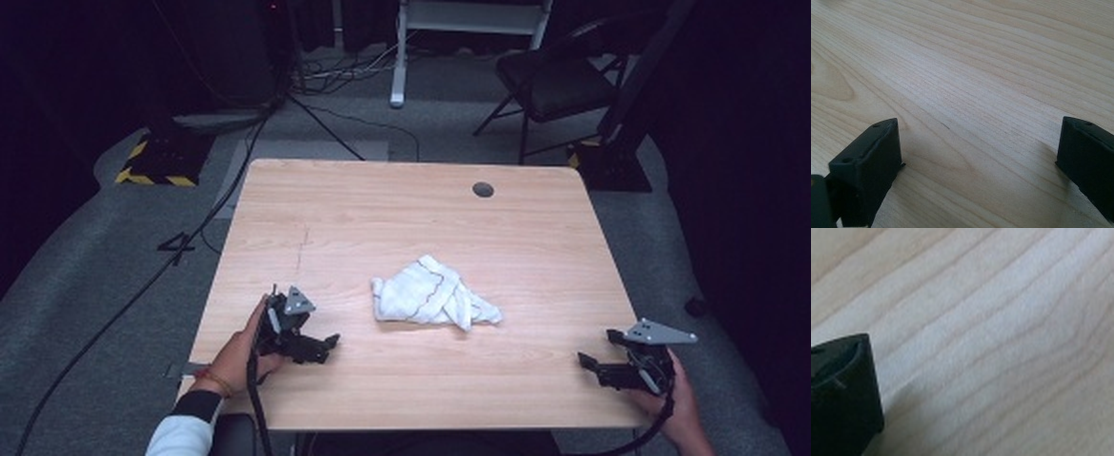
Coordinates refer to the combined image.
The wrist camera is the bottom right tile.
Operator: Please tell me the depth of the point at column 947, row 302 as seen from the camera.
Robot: Around 11.1 centimetres.
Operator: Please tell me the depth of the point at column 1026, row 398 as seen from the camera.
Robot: Around 9.6 centimetres.
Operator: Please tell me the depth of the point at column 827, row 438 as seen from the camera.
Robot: Around 7.3 centimetres.
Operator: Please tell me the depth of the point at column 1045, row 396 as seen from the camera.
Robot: Around 9.5 centimetres.
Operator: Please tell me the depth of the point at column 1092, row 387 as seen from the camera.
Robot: Around 9.4 centimetres.
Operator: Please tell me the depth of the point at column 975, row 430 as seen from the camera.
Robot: Around 9.5 centimetres.
